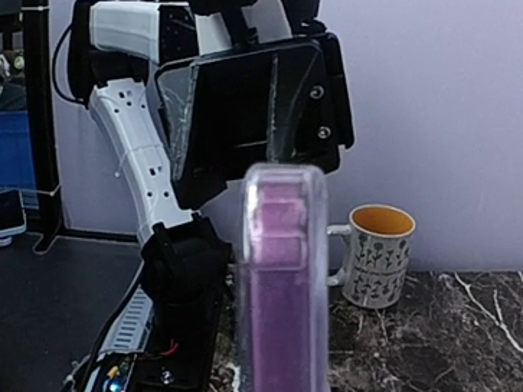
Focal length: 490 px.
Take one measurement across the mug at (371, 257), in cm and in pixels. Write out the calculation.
Real size: about 13.8 cm
Edge pixels: (371, 205), (371, 307)
Size in the image = 307 - 205 = 102 px
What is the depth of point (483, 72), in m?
0.68
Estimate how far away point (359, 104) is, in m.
0.69
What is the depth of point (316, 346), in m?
0.07
